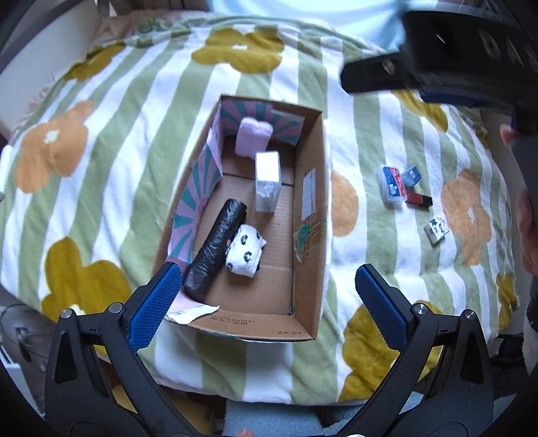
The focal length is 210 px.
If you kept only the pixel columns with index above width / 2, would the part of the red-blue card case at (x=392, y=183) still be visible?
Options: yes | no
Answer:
yes
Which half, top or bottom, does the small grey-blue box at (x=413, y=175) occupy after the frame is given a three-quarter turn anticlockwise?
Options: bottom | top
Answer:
bottom
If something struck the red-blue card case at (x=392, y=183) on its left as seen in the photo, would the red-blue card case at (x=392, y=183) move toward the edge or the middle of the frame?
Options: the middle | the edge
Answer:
the edge
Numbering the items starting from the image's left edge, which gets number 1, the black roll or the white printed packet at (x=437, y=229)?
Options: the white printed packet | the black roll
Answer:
the black roll
